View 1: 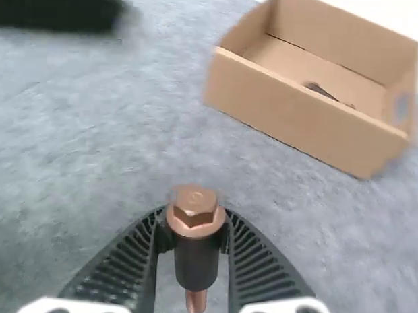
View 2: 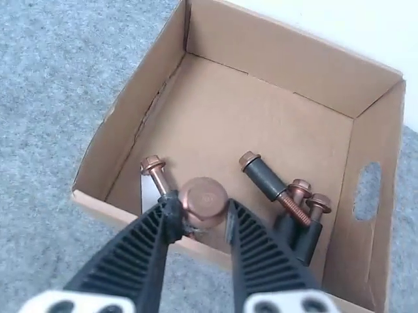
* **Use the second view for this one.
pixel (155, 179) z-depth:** 23.8 centimeters
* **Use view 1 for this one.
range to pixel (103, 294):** 8.0 centimeters
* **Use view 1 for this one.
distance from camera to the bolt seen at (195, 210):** 11.1 centimeters
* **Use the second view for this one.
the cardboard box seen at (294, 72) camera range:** 28.2 centimeters
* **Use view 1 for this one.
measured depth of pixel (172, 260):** 22.7 centimeters
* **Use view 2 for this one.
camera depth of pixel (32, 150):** 23.8 centimeters
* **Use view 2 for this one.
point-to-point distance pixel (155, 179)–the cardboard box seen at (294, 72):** 16.4 centimeters
